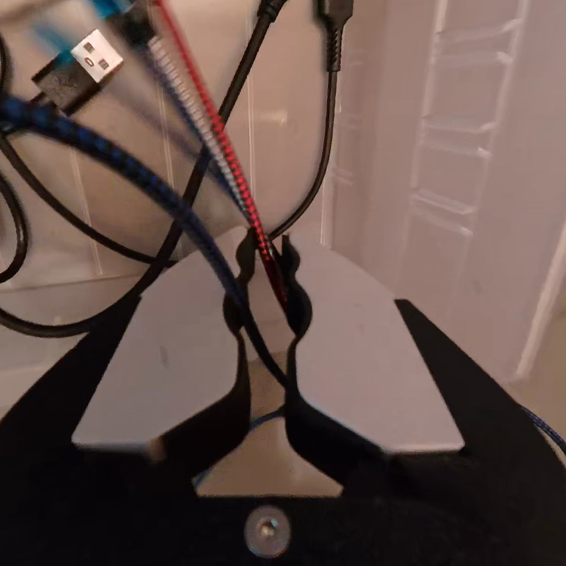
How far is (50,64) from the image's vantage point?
121 millimetres

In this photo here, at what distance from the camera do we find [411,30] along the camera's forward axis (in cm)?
12.2

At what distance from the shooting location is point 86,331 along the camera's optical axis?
0.435 feet

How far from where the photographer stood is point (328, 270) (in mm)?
105

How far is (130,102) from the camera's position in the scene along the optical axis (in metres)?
0.138

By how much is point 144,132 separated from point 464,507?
148 millimetres

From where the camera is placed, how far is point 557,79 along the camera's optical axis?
88 millimetres

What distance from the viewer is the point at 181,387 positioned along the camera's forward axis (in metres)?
0.072

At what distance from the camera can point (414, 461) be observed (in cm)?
6.3

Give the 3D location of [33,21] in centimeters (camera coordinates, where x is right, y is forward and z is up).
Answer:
(-8.1, 11.9, 8.5)

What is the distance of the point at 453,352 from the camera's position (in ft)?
0.268

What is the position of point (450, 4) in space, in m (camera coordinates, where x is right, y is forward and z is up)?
(0.047, 0.108, 0.079)

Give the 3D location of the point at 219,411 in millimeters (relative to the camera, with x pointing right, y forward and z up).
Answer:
(-11, 69, -22)
